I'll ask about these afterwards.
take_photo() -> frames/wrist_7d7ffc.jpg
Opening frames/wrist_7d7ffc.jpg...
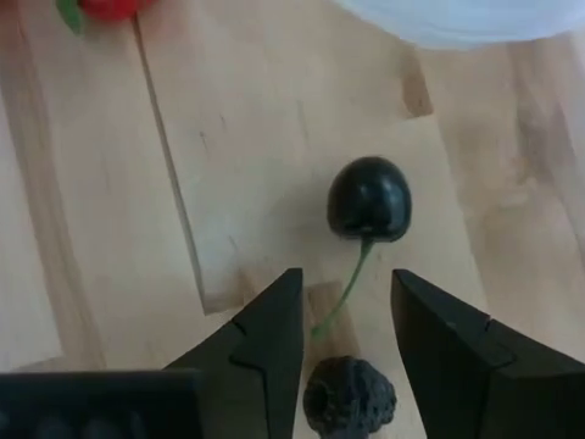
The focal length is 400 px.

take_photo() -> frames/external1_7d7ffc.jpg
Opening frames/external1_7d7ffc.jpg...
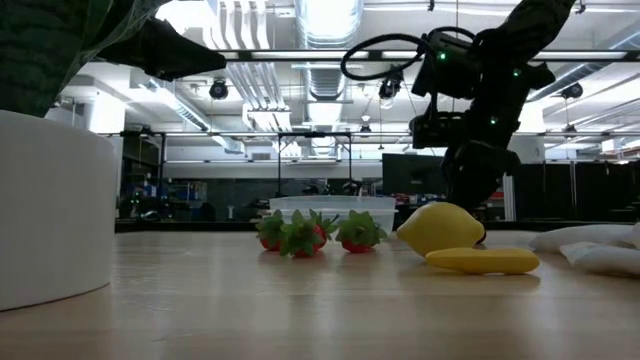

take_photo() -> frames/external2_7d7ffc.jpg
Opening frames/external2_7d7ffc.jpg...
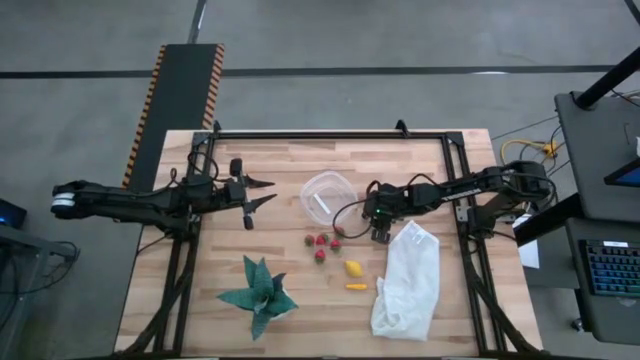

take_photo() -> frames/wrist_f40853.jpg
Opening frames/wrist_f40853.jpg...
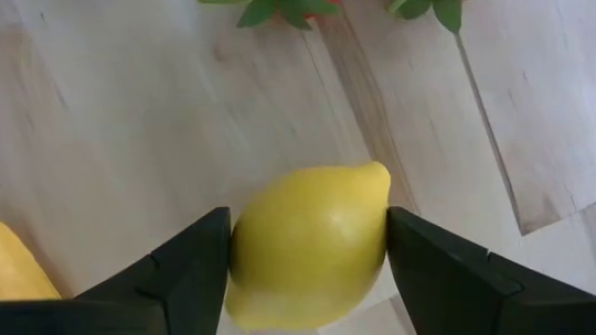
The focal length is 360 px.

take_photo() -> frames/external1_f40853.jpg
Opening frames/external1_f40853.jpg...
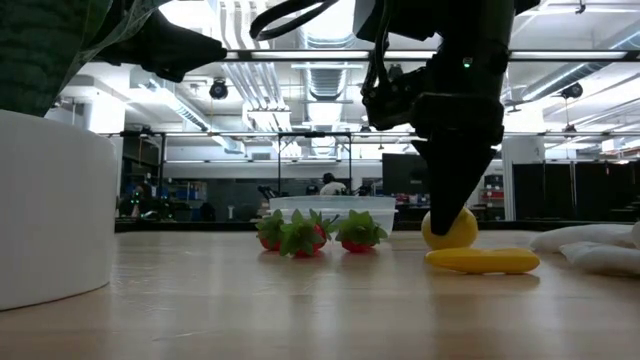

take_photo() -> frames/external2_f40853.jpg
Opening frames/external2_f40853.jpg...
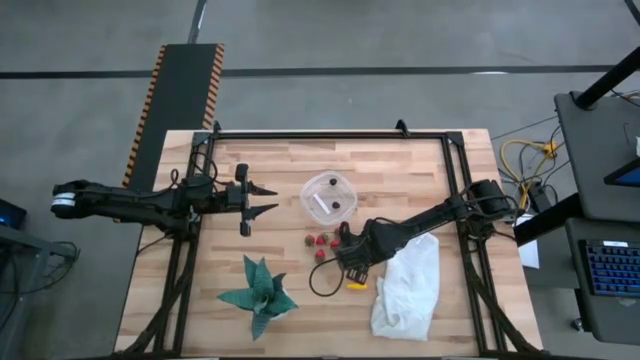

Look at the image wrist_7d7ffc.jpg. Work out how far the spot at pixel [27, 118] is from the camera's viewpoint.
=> 5.0 inches
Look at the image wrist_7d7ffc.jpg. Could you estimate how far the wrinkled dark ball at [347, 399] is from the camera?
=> 4.2 inches
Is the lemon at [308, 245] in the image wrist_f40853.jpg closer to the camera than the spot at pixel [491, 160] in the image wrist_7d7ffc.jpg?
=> yes
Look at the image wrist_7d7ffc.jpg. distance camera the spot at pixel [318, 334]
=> 4.9 inches
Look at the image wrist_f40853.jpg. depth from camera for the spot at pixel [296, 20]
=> 4.2 inches
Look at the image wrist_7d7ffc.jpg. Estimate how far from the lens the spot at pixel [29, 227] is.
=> 5.0 inches
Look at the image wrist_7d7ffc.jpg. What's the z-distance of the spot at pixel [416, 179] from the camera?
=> 5.0 inches
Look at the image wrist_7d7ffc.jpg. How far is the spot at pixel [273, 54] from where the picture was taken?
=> 5.1 inches
